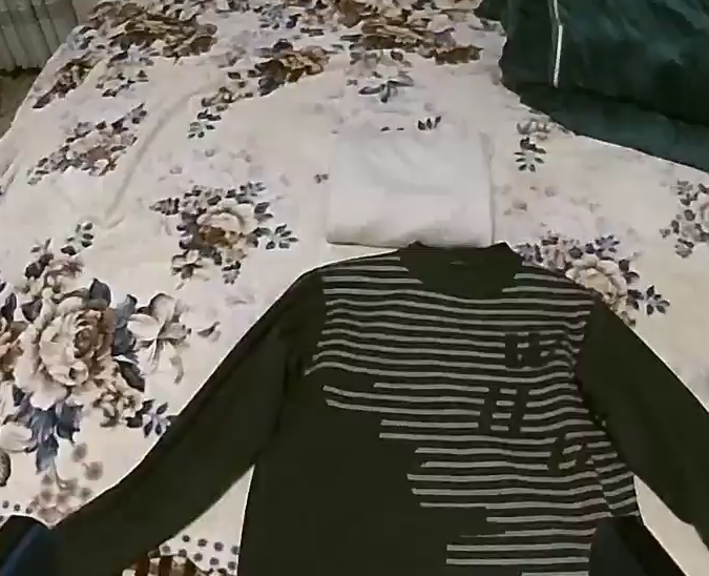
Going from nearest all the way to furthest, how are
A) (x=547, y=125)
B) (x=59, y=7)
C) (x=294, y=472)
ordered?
(x=294, y=472) → (x=547, y=125) → (x=59, y=7)

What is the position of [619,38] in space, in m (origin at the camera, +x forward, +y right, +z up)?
(1.025, 0.469, 0.445)

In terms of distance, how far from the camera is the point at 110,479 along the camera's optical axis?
0.716m

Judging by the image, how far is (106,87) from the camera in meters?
1.206

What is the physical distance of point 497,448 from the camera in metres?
0.744

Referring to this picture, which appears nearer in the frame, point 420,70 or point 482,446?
point 482,446

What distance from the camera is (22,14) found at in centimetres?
189.2

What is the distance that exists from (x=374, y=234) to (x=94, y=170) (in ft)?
1.665

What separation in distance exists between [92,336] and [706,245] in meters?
0.947

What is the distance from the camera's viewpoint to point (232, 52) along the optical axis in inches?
49.17

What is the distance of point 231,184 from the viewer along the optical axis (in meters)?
1.017

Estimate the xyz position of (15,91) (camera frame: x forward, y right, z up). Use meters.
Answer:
(2.085, -1.231, 0.740)

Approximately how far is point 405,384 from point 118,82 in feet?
2.833

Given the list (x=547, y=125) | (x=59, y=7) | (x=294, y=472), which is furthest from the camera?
(x=59, y=7)

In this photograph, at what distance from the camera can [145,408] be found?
0.778m

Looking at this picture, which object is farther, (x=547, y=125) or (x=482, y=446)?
(x=547, y=125)

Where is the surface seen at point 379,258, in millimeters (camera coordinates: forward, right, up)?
(910, 35, 42)

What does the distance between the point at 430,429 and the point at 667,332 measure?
1.254 feet

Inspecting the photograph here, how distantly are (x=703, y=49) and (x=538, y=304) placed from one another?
60.1 cm

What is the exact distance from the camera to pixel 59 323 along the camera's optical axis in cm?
86.0

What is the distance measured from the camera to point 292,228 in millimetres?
958

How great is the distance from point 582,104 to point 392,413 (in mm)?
675

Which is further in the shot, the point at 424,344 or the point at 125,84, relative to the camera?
the point at 125,84
